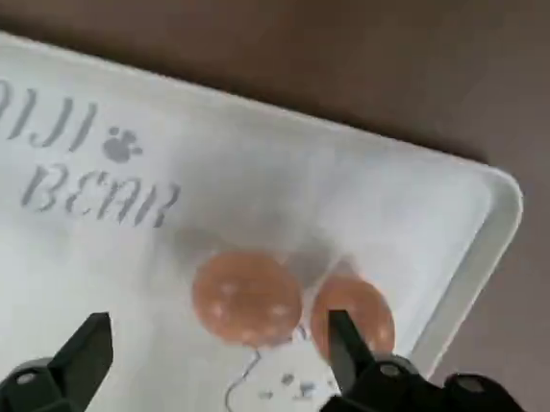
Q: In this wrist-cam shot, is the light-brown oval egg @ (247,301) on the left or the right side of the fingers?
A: right
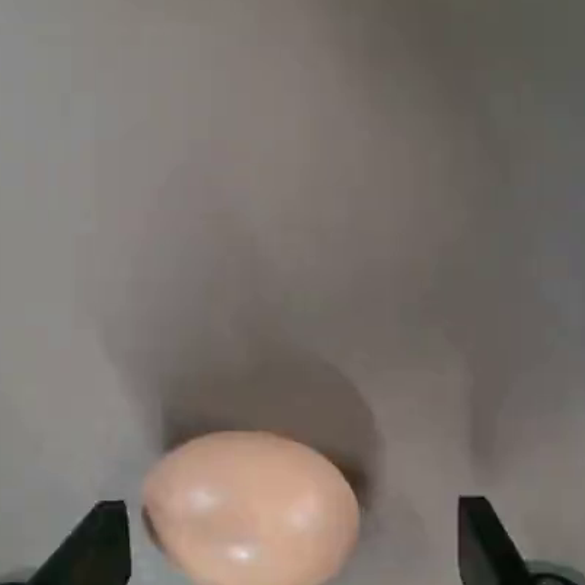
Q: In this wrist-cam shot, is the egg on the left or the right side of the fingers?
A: left
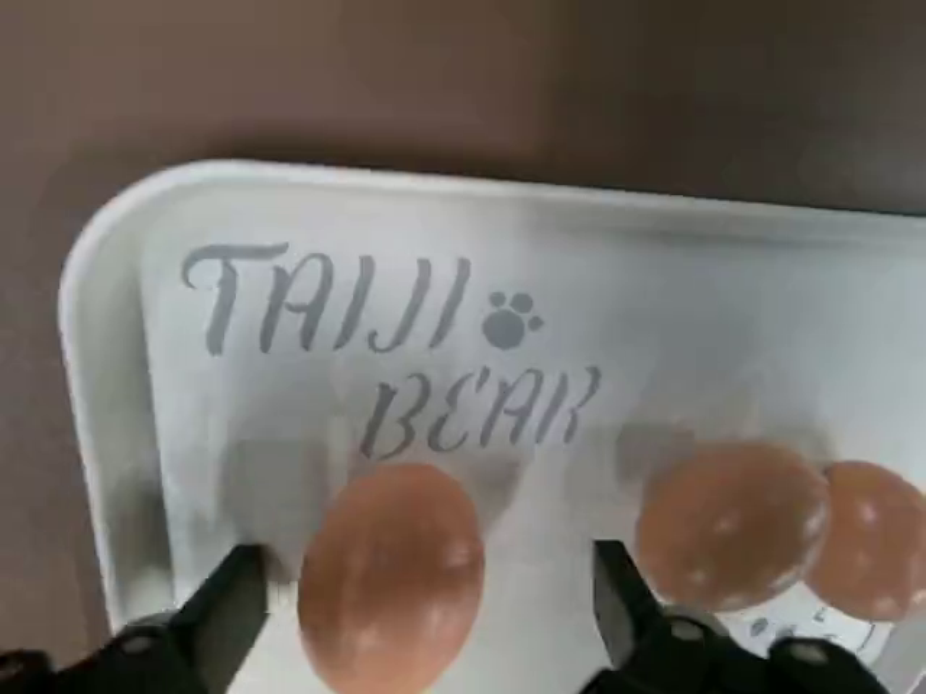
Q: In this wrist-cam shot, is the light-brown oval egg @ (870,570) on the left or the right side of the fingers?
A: right
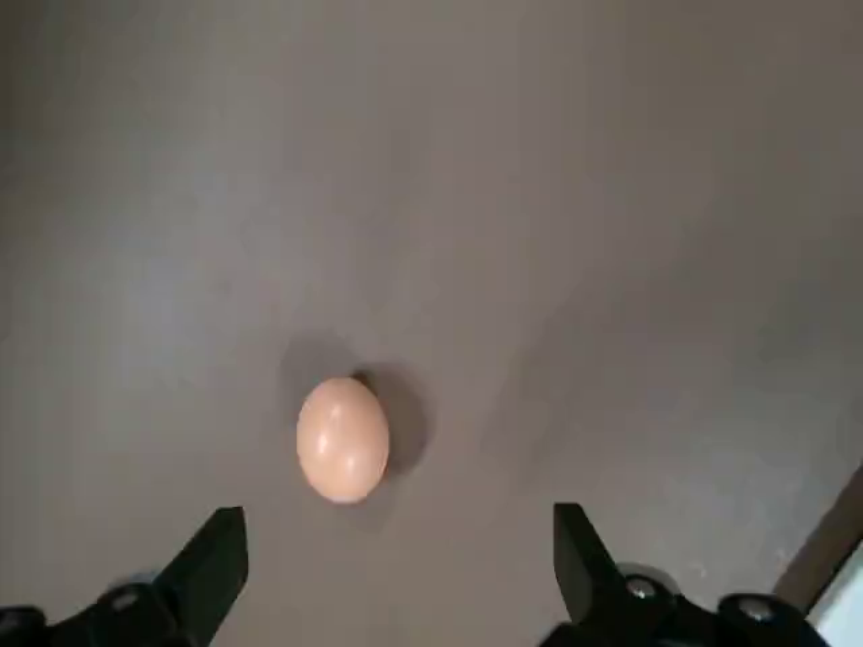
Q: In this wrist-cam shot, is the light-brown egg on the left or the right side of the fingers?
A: left
